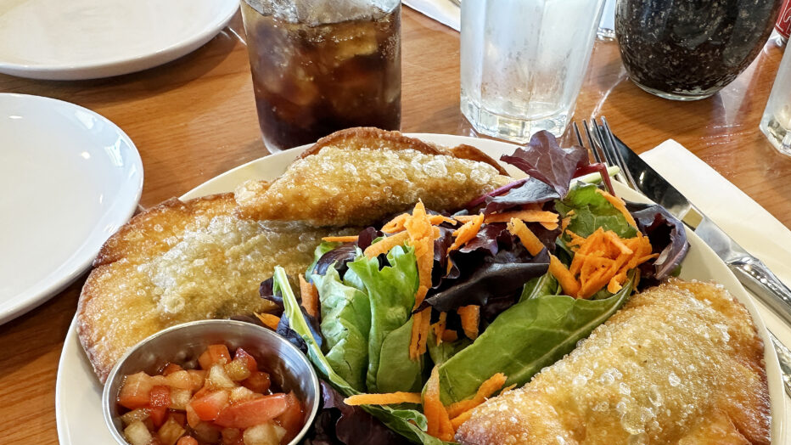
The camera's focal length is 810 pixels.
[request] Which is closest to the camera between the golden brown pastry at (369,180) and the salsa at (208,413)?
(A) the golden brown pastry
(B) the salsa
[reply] B
